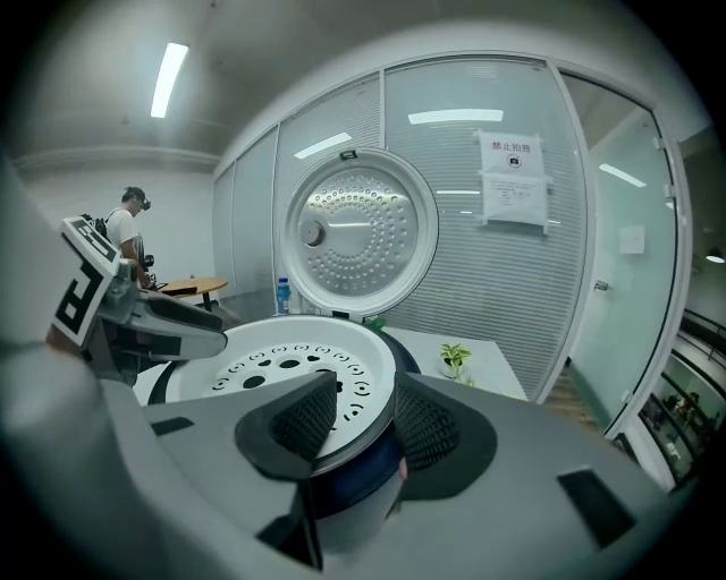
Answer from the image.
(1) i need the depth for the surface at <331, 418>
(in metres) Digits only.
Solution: 0.095
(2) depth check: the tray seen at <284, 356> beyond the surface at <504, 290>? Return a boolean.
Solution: false
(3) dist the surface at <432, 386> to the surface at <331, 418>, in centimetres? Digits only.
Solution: 6.8
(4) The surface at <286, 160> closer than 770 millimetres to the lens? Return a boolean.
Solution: false
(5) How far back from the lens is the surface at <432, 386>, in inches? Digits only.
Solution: 3.1
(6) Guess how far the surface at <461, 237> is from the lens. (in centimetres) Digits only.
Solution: 75.2
